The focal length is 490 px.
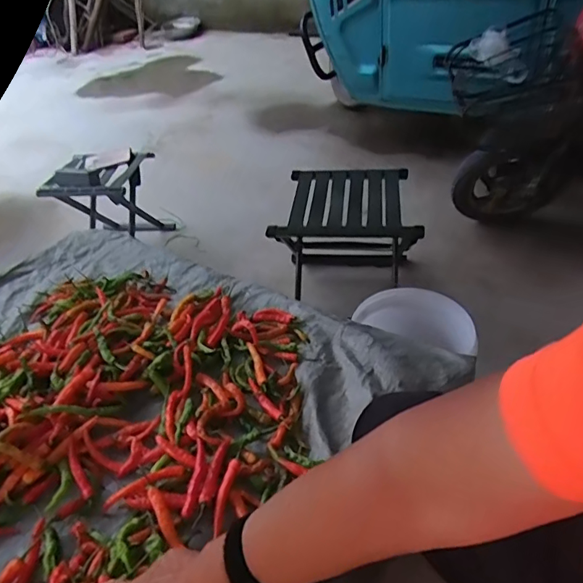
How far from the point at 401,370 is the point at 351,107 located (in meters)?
1.901

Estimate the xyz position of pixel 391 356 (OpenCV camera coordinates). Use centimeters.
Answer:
(17.4, 11.3, 86.0)

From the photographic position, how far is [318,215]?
124.5 centimetres

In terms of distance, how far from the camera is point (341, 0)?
5.526ft

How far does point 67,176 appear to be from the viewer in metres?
1.537

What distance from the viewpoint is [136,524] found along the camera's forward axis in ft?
1.932

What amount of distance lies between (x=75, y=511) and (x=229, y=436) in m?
0.217

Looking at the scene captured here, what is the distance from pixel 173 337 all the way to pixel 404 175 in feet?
2.757

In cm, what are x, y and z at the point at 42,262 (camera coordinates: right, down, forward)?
(-57.5, -6.6, 114.1)

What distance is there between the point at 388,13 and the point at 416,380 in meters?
1.333

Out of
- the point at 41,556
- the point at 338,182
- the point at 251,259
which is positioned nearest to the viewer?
the point at 41,556

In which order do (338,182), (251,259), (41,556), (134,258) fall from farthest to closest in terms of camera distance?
(251,259) > (338,182) > (134,258) > (41,556)

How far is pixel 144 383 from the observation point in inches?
31.34

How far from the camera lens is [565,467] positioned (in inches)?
8.88

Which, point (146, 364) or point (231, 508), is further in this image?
point (146, 364)

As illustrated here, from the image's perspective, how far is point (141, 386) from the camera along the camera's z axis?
793mm

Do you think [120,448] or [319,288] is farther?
[319,288]

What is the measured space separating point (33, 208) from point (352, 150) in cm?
136.6

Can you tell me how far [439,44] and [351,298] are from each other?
95.3 centimetres

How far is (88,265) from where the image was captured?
113.0 cm

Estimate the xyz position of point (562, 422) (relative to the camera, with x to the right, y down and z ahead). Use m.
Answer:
(0.123, 0.059, 0.223)

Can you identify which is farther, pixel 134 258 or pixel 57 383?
pixel 134 258

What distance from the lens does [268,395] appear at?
76.8 cm
